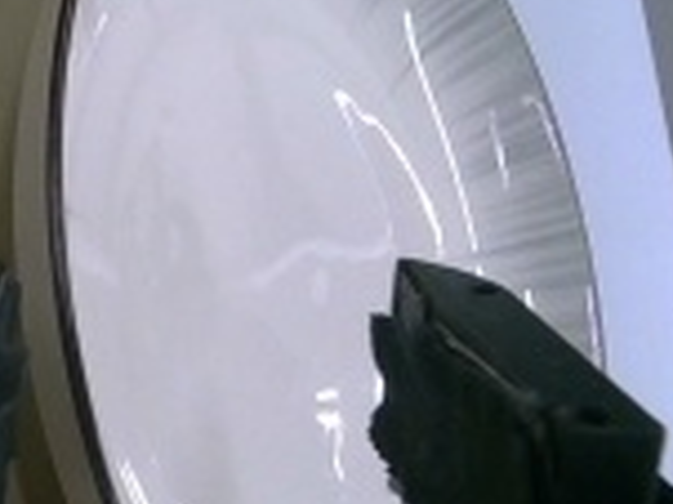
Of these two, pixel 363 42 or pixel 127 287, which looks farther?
pixel 363 42

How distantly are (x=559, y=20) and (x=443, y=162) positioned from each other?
0.574ft

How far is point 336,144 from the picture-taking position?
21.8 cm

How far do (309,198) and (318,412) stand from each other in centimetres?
4.4

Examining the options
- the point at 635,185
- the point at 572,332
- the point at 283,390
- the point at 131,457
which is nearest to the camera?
the point at 131,457

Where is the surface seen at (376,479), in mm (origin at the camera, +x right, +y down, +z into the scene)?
(8, 47, 207)

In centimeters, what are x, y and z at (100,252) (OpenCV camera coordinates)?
(-3.7, 0.0, 14.9)

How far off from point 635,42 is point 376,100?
0.293 metres

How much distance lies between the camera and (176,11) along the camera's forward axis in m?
0.171

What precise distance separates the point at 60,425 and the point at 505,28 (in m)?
0.179

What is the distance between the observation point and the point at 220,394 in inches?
6.71

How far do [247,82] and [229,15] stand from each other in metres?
0.013

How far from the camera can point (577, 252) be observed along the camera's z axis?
256mm

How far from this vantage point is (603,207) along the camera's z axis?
1.323ft

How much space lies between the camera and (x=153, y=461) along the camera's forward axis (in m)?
0.152

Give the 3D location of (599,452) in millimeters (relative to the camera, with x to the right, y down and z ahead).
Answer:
(18, 15, 76)

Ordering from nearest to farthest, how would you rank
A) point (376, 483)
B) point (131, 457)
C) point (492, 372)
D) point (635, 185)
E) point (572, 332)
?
point (492, 372) → point (131, 457) → point (376, 483) → point (572, 332) → point (635, 185)

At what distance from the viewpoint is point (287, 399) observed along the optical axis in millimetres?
187

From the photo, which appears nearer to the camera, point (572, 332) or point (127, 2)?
point (127, 2)

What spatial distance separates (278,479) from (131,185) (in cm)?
6.2

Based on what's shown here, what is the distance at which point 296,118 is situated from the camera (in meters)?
0.205

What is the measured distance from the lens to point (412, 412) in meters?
0.098

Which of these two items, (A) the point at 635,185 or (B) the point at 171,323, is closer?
(B) the point at 171,323
